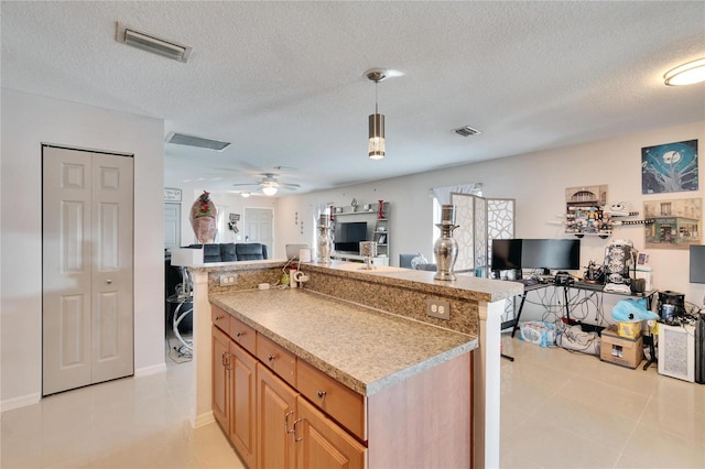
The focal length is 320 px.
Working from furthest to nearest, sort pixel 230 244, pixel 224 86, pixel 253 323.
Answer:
1. pixel 230 244
2. pixel 224 86
3. pixel 253 323

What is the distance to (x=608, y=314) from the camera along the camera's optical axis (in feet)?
12.8

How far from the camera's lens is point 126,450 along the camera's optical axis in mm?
2035

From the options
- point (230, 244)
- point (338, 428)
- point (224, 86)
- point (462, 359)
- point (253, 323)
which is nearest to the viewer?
point (338, 428)

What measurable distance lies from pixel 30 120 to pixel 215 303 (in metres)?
2.22

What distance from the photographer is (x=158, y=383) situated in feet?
9.64

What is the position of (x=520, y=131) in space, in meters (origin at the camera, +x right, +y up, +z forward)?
(1.84, 1.13, 3.56)

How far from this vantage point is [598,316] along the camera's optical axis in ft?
13.0

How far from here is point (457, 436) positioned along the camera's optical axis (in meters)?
1.33

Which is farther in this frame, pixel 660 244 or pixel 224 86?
pixel 660 244

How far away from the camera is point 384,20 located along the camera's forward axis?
173 centimetres

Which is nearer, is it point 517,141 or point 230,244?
point 517,141

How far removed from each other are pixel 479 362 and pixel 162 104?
313cm

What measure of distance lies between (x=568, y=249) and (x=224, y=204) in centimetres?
847

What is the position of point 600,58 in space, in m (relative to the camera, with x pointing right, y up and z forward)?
(1.61, 1.14, 2.11)

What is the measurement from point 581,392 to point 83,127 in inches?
191

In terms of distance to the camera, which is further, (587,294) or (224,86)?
(587,294)

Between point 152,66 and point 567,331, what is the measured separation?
4.85 meters

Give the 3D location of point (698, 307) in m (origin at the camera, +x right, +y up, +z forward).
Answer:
(3.47, -0.73, 3.25)

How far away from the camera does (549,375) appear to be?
3082 mm

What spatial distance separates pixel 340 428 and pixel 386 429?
153 mm

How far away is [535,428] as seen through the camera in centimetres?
227

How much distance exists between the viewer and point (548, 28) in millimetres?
1787
